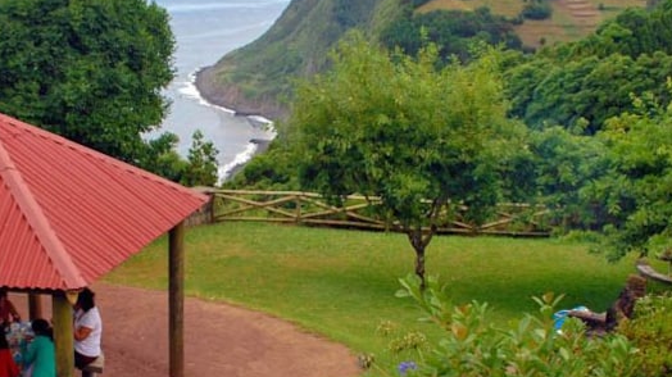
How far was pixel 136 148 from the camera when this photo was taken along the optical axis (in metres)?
23.3

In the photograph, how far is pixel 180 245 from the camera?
11600 mm

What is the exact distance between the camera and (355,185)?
17.7 metres

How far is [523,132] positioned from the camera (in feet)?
59.5

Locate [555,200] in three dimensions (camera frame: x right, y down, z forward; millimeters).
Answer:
(4172, 234, 18397)

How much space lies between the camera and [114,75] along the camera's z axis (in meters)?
22.5

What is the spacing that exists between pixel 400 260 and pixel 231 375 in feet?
32.1

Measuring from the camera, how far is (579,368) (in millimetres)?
5241

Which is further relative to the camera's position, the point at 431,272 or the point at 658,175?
the point at 431,272

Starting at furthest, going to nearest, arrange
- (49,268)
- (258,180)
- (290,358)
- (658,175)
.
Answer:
(258,180) > (658,175) > (290,358) > (49,268)

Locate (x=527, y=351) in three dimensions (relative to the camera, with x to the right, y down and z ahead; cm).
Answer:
(102, 88, 515)

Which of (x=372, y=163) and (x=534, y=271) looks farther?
(x=534, y=271)

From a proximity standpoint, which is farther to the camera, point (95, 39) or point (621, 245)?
point (95, 39)

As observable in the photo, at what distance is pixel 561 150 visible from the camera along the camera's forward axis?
18.6 metres

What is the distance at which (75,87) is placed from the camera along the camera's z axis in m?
21.8

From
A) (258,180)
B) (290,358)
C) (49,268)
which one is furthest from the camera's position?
(258,180)

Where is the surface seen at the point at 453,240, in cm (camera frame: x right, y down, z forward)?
(293, 131, 2404)

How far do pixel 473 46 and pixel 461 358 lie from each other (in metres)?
14.5

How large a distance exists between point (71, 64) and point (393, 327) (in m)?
17.3

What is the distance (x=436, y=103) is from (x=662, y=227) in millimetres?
4326

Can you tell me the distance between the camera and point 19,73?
21979mm

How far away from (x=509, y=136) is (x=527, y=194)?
1.52 metres

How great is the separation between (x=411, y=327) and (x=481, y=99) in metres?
4.58
